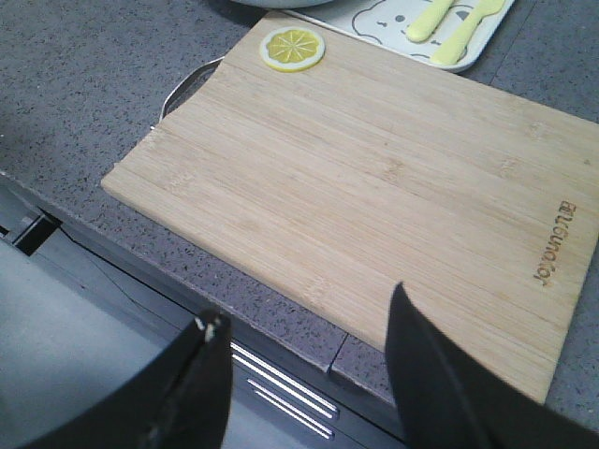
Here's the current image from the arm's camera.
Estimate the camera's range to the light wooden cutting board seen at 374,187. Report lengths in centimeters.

34 cm

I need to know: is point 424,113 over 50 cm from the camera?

no

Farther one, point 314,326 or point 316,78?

point 316,78

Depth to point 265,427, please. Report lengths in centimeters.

104 cm

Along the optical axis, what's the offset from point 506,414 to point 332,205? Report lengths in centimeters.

26 cm

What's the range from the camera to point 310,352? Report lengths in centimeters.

30 cm

